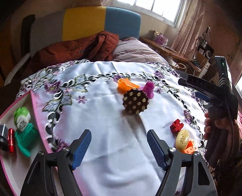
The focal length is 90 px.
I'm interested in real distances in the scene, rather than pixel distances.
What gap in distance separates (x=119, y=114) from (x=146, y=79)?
20.6 centimetres

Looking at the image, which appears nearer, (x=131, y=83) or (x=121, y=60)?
(x=131, y=83)

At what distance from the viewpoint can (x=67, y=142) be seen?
6.08 inches

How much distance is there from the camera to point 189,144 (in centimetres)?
18.1

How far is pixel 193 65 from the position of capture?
3.716ft

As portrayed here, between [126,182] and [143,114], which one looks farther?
[143,114]

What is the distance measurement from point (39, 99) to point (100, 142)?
21.5cm

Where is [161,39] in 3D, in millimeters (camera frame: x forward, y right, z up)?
(936, 586, 909)

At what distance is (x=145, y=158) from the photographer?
16.7cm

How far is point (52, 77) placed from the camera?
0.844ft

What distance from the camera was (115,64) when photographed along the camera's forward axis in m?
0.37

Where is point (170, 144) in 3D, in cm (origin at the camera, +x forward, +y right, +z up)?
(19.5, 13.1, -10.0)

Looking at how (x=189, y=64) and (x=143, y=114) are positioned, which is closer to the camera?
(x=143, y=114)

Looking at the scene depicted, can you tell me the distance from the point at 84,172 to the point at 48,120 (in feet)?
0.47

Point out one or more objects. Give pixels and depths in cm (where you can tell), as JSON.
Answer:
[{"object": "magenta suction toy", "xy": [149, 89], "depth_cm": 27.0}, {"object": "rust quilt", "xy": [78, 48], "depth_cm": 47.1}, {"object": "white embroidered cloth", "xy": [105, 120], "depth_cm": 20.6}, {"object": "red cylinder", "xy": [11, 139]}, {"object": "red puzzle block", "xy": [176, 126], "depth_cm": 21.8}, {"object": "pink-rimmed tray", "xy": [34, 108]}]

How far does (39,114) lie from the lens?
0.565 ft

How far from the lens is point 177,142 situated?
18.2 cm

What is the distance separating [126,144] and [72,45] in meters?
0.70
